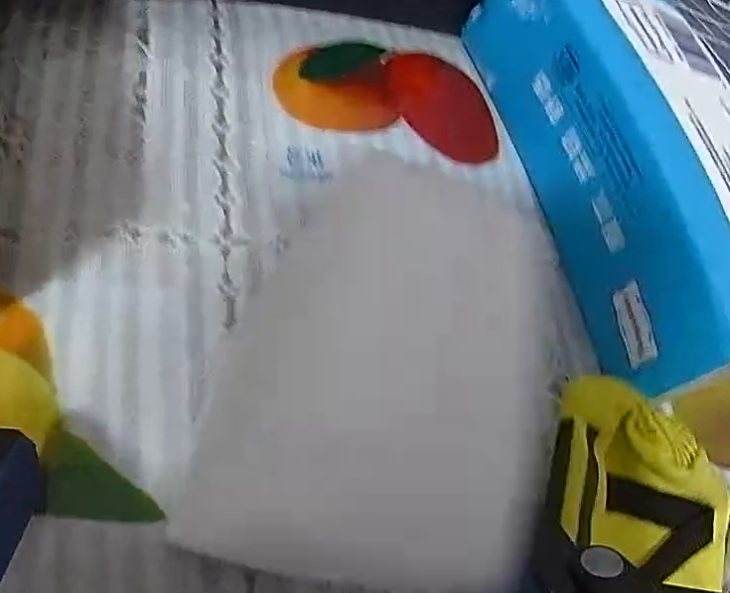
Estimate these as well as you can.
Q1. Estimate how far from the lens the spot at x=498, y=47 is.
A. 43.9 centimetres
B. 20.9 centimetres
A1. B

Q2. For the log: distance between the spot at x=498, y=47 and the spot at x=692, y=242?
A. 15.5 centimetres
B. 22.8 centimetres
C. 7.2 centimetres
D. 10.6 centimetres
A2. D

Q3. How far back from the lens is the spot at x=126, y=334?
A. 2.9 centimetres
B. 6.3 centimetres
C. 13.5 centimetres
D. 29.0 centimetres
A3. C

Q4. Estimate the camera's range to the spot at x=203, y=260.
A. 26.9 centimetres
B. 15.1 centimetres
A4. B

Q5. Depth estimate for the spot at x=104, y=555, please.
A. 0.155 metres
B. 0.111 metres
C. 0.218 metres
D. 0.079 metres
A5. B

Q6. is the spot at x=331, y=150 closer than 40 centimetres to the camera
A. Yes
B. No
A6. A

